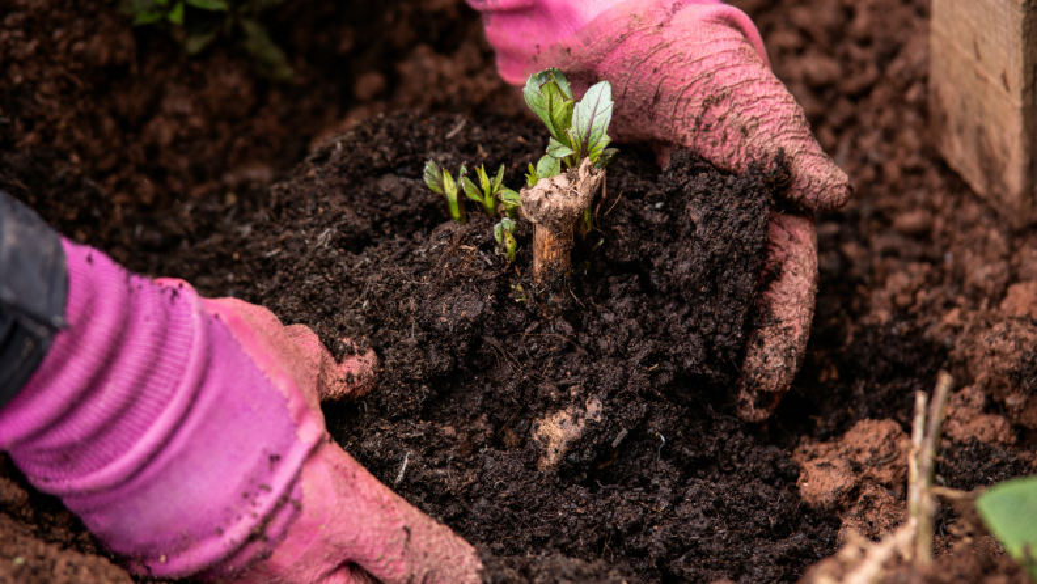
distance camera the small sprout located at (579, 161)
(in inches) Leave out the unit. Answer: 14
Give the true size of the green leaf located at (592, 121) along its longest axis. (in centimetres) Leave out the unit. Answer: 3
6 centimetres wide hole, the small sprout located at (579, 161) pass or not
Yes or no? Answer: Yes.
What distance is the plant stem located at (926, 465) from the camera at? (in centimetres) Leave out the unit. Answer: 28
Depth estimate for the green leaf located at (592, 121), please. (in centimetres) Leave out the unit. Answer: 35
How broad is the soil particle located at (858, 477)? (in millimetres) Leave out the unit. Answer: 38
